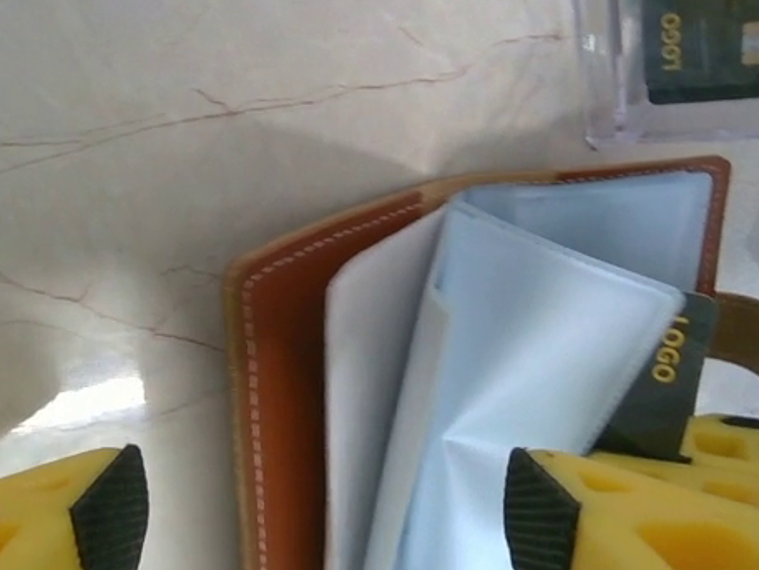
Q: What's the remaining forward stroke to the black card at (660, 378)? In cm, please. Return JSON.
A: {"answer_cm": 4}
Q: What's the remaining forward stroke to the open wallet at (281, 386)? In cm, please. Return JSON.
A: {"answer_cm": 3}
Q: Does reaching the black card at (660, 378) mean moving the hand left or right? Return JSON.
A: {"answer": "right"}
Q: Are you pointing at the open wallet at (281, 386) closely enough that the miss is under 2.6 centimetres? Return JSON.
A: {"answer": true}
